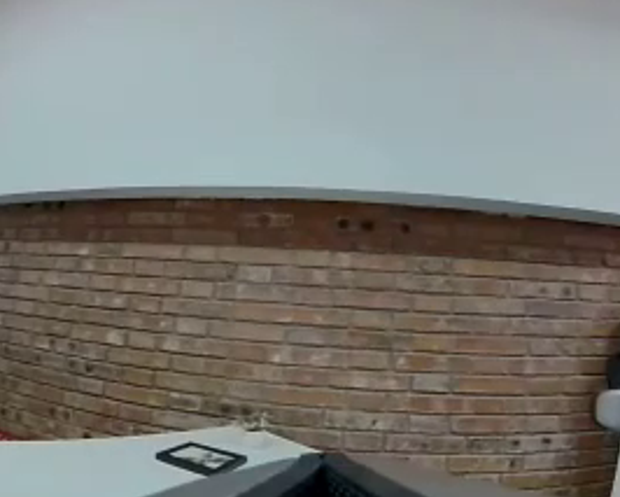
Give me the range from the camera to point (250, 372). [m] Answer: 0.994 metres
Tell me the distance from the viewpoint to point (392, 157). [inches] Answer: 38.3 inches
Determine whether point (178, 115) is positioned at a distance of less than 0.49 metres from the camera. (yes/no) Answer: no
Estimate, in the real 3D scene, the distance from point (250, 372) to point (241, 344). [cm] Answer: 8.8 centimetres
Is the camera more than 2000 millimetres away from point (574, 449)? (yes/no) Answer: no
